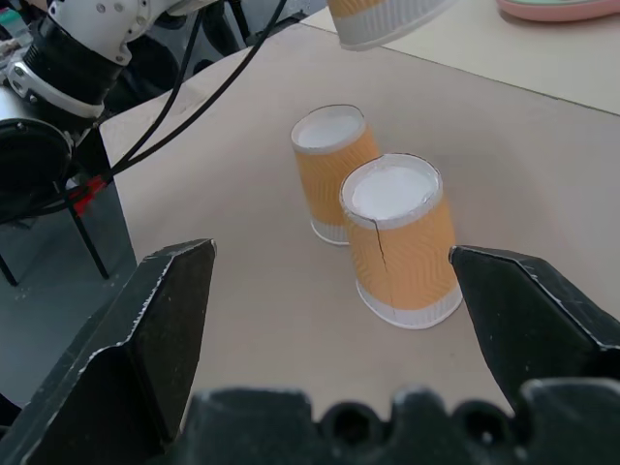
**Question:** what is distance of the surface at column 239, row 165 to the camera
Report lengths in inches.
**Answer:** 16.5

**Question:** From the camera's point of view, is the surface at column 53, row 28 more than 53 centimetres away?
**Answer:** Nope.

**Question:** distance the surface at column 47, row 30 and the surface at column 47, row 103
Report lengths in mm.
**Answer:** 49

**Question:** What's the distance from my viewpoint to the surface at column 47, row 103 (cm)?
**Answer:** 27.5

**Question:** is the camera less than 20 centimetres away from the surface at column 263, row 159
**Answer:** Nope.

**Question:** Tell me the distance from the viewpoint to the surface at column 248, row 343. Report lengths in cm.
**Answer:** 25.5

